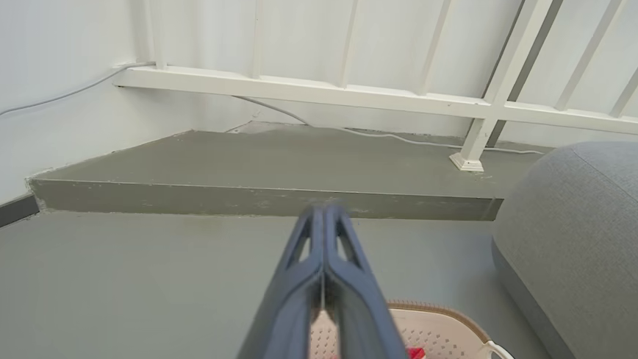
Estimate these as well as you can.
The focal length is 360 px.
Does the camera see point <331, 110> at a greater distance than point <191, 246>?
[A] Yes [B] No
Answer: [A]
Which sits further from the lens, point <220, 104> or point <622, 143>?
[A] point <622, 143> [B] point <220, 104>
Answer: [B]
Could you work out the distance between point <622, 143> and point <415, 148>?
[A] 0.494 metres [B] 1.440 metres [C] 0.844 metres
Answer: [A]
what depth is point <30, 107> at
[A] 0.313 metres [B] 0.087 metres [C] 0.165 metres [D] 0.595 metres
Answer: [D]
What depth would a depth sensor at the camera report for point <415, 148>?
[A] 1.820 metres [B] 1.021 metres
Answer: [B]
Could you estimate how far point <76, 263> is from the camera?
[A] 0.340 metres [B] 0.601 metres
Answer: [B]
